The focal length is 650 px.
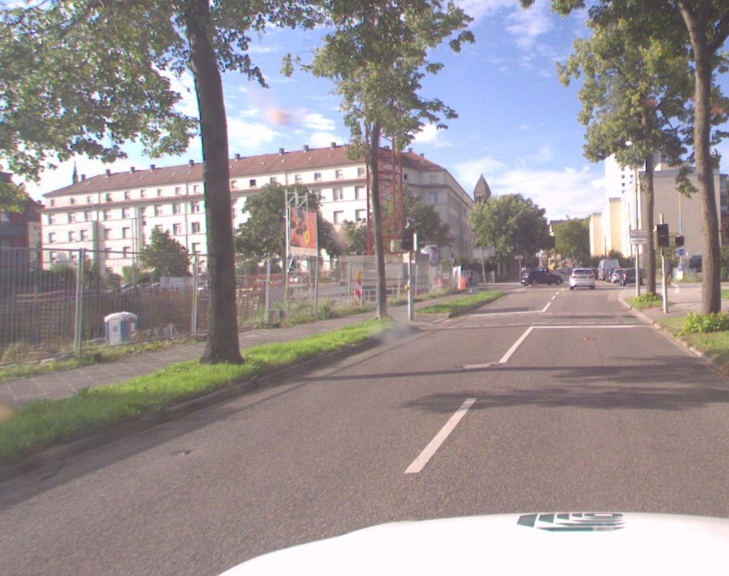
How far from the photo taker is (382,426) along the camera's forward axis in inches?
279

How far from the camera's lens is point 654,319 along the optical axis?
18843 mm

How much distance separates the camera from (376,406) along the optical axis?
820 centimetres

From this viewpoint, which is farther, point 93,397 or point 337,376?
point 337,376

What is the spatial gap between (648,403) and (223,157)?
7589 millimetres

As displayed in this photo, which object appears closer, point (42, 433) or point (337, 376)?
point (42, 433)

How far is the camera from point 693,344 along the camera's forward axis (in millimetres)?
11366

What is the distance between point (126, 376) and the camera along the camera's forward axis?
1171 centimetres

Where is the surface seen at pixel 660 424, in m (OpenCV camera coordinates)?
(2.94, 1.38, 5.98)

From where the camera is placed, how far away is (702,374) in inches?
338

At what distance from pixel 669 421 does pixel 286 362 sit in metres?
7.26

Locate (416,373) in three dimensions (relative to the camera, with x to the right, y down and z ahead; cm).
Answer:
(94, 138, 1081)

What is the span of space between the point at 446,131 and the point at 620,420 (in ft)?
34.4

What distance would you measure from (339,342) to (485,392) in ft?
22.1

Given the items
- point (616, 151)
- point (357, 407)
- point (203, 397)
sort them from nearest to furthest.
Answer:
1. point (357, 407)
2. point (203, 397)
3. point (616, 151)

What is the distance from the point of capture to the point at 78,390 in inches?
420

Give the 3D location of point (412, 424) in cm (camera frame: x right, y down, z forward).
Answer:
(56, 141, 694)

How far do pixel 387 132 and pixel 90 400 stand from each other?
10703mm

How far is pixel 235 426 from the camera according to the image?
802 centimetres

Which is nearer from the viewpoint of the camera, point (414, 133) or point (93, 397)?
point (93, 397)

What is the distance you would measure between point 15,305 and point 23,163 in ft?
171

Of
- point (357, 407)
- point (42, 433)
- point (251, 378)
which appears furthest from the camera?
point (251, 378)

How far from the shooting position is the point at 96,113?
406 inches
